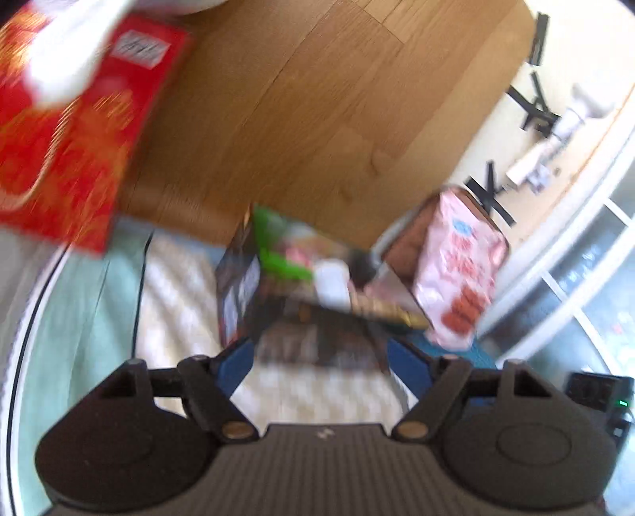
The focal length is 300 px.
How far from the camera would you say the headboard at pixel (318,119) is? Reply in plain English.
Its depth is about 28.7 centimeters.

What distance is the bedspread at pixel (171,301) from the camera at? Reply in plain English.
Somewhere near 22.1 centimeters.

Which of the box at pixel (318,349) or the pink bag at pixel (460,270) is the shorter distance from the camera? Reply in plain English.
The box sits closer.

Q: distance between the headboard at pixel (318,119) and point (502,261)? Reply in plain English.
My estimate is 54.6 centimeters.

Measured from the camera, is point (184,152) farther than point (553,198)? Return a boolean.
False

